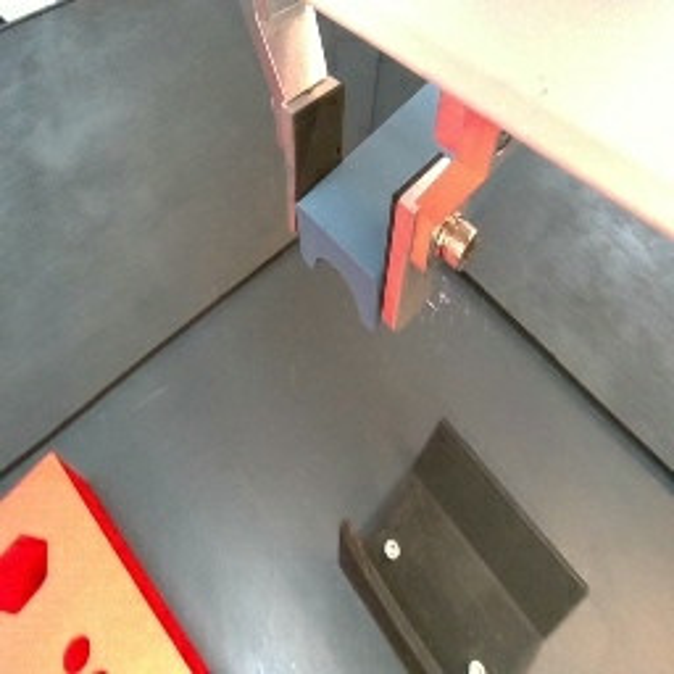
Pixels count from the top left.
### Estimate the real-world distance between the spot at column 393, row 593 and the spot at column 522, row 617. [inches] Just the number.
3.4

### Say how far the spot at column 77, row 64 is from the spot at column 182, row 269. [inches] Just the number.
5.5

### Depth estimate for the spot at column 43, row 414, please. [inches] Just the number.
12.9

